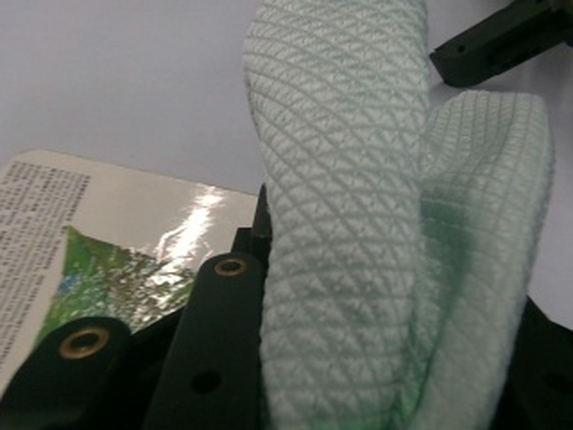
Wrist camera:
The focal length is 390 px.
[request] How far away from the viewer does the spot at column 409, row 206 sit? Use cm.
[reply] 6.3
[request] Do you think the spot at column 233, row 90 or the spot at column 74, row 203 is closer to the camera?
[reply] spot at column 74, row 203
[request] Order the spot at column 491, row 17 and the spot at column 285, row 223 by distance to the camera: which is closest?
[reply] spot at column 285, row 223
